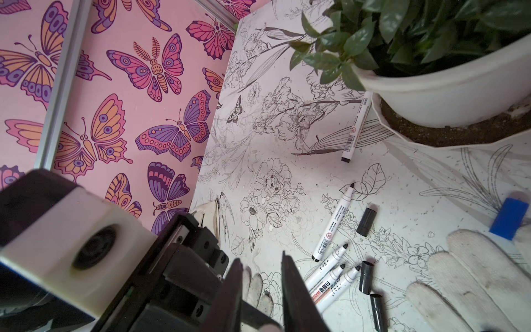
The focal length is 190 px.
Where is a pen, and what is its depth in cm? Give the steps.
Location: (343, 203)
Edge pixels: (314, 260), (353, 184)
Size in pixels = √((353 − 314)² + (260 − 184)²) = 85 px
Actual size ≈ 12.5 cm
Distance from the camera = focal length × actual size / size in pixels = 190 × 12.5 / 85 = 27.9 cm
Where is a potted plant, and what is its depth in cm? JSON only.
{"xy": [441, 56], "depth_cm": 11.0}
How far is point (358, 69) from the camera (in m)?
0.152
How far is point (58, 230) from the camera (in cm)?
6.8
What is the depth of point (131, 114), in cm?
57.9
